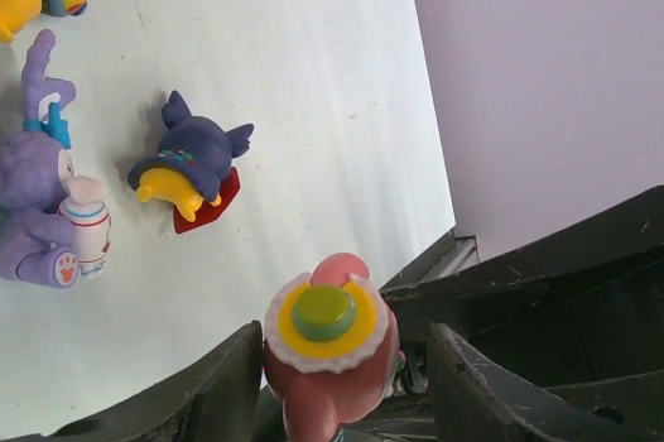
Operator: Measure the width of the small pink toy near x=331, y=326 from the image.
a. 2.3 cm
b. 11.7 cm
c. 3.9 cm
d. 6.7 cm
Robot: c. 3.9 cm
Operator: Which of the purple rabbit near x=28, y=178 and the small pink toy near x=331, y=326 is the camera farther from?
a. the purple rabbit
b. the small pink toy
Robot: a. the purple rabbit
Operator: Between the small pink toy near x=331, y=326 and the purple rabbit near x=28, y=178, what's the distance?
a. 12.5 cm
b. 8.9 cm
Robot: a. 12.5 cm
